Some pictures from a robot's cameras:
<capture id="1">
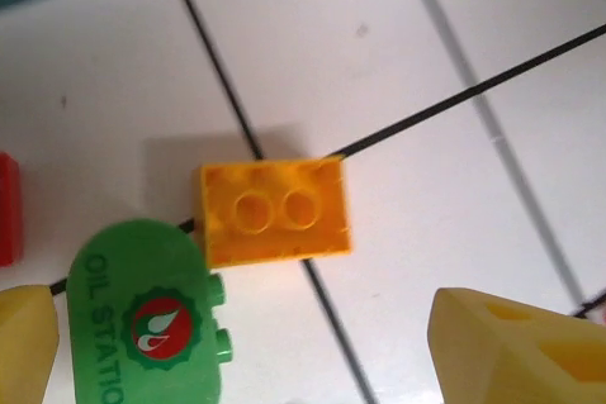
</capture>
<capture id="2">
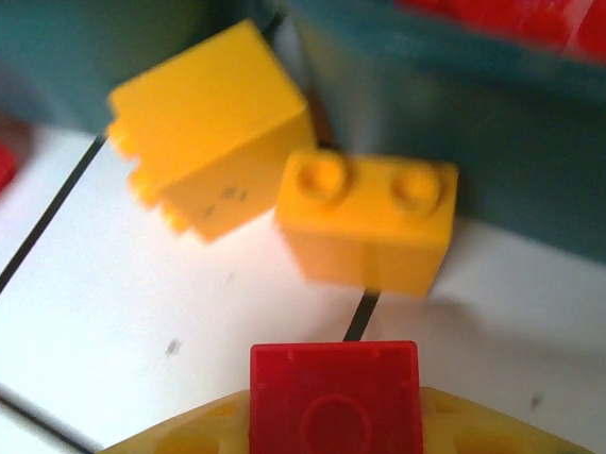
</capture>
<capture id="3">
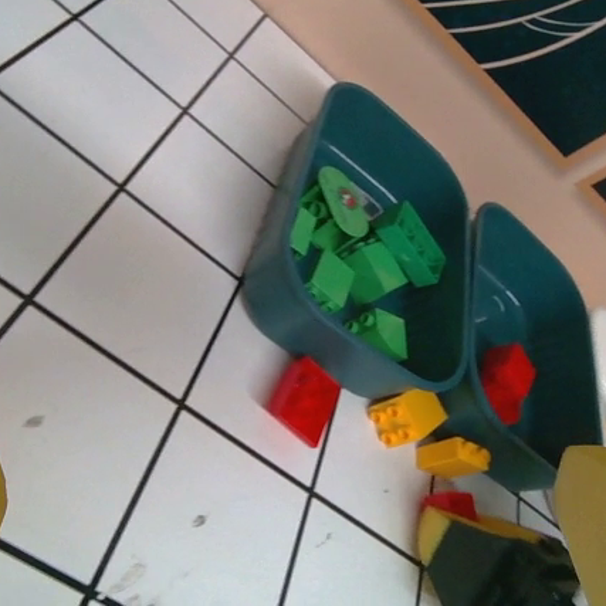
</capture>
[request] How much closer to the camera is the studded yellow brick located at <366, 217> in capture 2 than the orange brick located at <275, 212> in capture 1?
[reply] 8.6 cm
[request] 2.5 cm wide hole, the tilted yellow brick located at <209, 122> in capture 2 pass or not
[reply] no
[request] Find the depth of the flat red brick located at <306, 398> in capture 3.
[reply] around 34.2 cm
